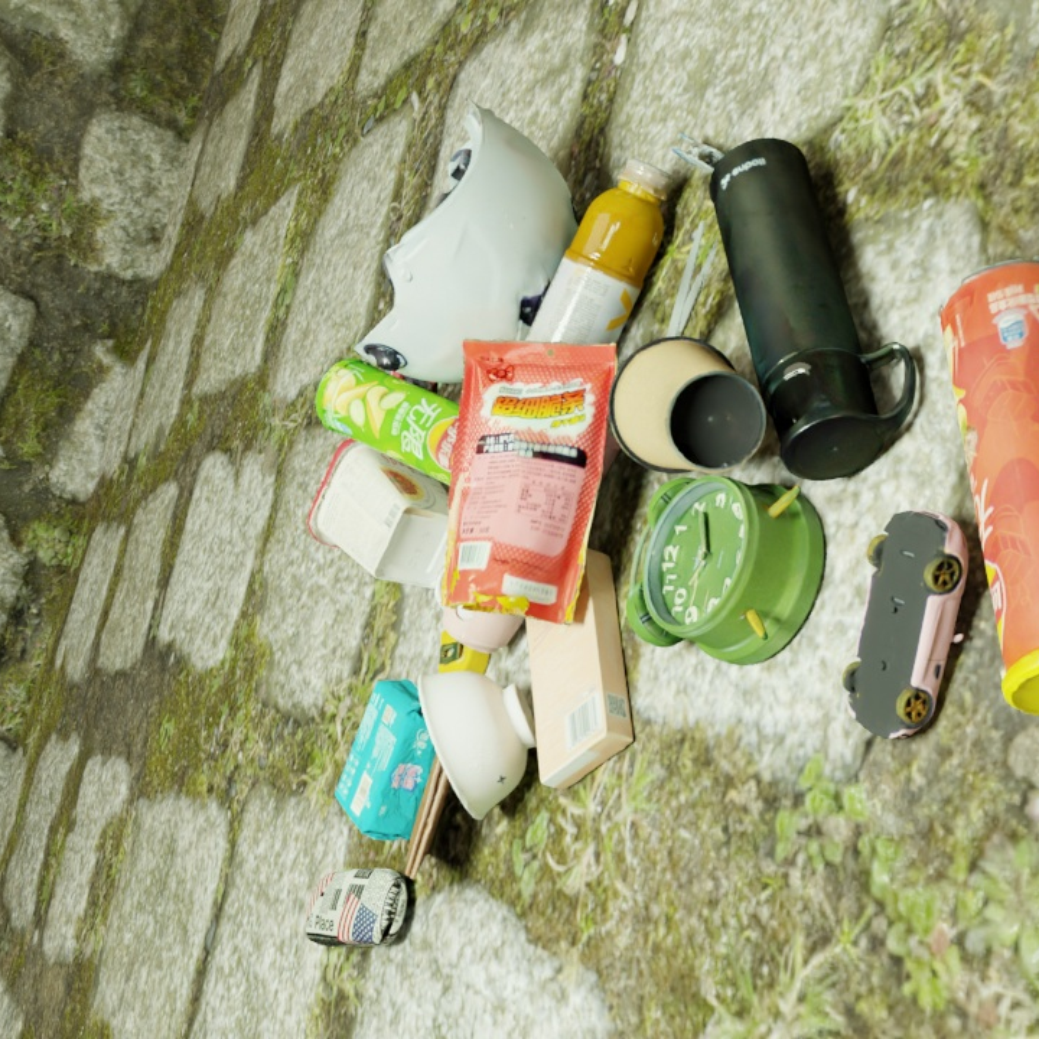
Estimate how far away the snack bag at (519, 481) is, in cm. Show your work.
Opposite edges: (541, 342), (510, 615)
Real size parallel to the image plane ≈ 20.1 cm
Apparent size = √((541 - 510)² + (615 - 342)²) = 275 px
Focal length ≈ 1320 px
Distance from the camera = focal length × real size / apparent size = 1320 × 20.1 / 275 = 96.5 cm
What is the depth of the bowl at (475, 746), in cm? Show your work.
Opposite edges: (478, 673), (478, 820)
Real size parallel to the image plane ≈ 11.0 cm
Apparent size = 820 - 673 = 147 px
Distance from the camera = focal length × real size / apparent size = 1320 × 11.0 / 147 = 98.8 cm
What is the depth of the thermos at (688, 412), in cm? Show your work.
Opposite edges: (610, 405), (765, 406)
Real size parallel to the image plane ≈ 9.9 cm
Apparent size = √((765 - 610)² + (406 - 405)²) = 155 px
Distance from the camera = focal length × real size / apparent size = 1320 × 9.9 / 155 = 84.3 cm
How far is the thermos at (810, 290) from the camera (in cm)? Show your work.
Opposite edges: (764, 138), (861, 471)
Real size parallel to the image plane ≈ 21.8 cm
Apparent size = √((861 - 764)² + (471 - 138)²) = 347 px
Distance from the camera = focal length × real size / apparent size = 1320 × 21.8 / 347 = 82.9 cm
